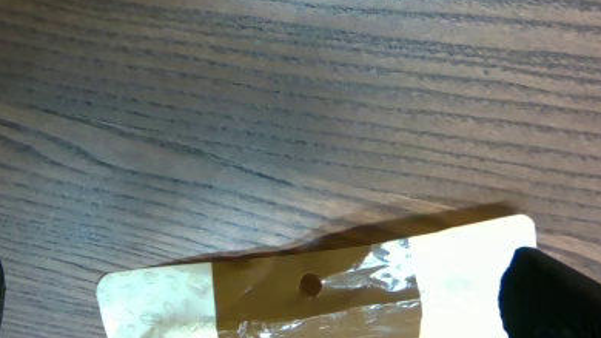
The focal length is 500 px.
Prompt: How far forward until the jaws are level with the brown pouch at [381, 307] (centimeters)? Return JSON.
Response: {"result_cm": 5.1}

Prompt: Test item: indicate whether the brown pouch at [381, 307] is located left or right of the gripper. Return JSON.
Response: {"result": "right"}

